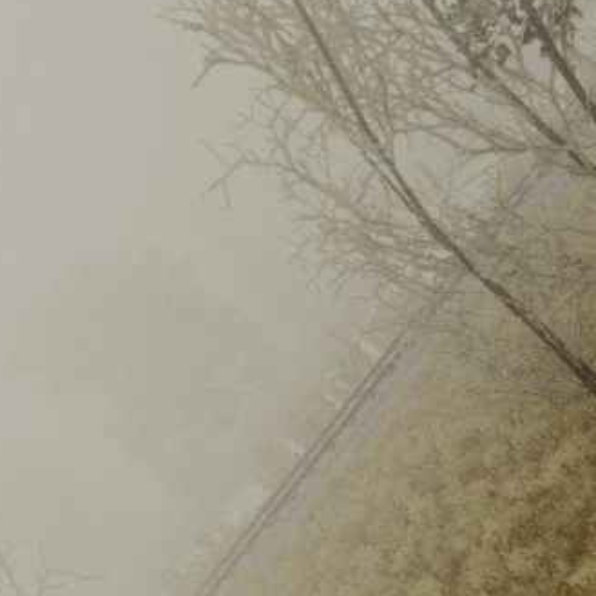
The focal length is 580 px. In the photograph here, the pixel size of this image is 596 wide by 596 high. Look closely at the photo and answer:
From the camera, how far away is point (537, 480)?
8.02m

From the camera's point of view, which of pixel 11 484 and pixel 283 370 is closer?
pixel 11 484

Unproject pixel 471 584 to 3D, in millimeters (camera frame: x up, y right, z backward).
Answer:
(-3796, 2305, -7114)

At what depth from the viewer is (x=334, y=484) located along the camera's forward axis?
50.7 feet

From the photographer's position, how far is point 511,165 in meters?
23.6

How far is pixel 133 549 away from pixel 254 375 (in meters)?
32.9

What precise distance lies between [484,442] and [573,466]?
3.18 meters

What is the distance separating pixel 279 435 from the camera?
32.1m

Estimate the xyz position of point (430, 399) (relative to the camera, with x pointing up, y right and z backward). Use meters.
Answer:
(-2.47, 3.11, -13.48)

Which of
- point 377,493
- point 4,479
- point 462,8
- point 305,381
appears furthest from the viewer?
point 4,479

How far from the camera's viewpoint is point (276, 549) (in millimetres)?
15338

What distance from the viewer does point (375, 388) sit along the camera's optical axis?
18.1 metres

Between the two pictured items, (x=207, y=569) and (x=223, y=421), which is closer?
(x=207, y=569)

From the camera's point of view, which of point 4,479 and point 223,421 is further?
point 4,479

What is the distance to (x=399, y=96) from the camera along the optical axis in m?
7.86

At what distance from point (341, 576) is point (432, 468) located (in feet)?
9.71

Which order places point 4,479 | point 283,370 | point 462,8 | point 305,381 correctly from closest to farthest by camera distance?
1. point 462,8
2. point 305,381
3. point 4,479
4. point 283,370

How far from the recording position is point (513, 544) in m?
7.64

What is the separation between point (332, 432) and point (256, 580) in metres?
5.67

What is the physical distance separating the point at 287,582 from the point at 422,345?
316 inches

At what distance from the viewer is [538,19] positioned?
23.1 feet
